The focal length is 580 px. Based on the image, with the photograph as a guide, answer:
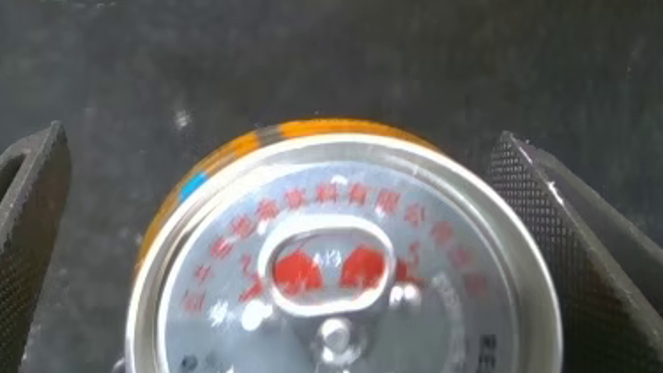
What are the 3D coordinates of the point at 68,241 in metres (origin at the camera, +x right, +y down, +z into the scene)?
(-0.077, 0.016, 0.158)

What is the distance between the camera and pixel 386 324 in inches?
3.15

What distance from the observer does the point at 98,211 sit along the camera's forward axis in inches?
6.26

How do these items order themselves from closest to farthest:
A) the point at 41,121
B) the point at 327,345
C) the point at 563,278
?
the point at 327,345 → the point at 563,278 → the point at 41,121

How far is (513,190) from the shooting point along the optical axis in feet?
0.41

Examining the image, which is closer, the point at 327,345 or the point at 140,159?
the point at 327,345

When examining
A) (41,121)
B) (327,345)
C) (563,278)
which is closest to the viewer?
(327,345)

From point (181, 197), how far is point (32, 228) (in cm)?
4.0

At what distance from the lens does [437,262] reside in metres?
0.08

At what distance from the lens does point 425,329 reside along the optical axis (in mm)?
81

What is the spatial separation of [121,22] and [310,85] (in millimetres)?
57

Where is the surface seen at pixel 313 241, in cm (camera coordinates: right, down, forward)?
(-0.3, 0.7, 7.8)

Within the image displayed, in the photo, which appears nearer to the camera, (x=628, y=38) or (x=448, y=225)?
(x=448, y=225)

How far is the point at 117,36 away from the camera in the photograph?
15.6 centimetres

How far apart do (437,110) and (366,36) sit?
29mm

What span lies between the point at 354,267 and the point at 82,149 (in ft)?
0.36

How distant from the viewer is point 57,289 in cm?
15.9

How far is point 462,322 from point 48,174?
3.19 inches

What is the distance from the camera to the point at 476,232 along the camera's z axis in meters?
0.08

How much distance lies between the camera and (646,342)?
0.277ft

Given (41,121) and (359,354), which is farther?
(41,121)

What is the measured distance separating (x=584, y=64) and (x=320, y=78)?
74mm

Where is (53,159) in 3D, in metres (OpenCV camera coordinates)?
(-0.056, -0.005, 0.110)
